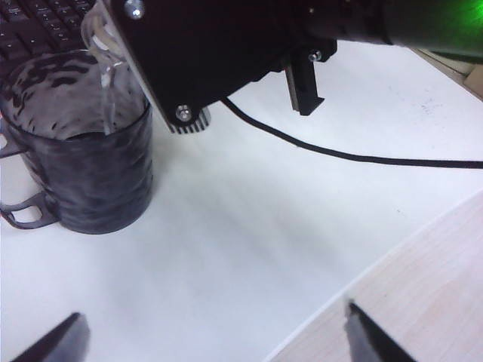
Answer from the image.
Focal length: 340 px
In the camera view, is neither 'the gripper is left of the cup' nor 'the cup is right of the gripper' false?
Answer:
No.
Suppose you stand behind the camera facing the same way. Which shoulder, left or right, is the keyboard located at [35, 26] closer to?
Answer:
Left.
